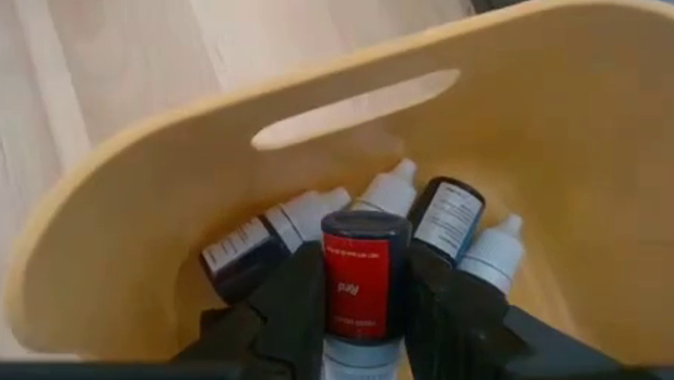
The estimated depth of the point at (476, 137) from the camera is 15.0 centimetres.
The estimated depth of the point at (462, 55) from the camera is 10.4 centimetres.
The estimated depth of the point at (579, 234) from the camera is 15.0 centimetres.
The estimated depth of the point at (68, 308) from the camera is 8.7 centimetres.
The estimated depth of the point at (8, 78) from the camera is 15.6 centimetres.
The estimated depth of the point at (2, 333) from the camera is 14.2 centimetres.
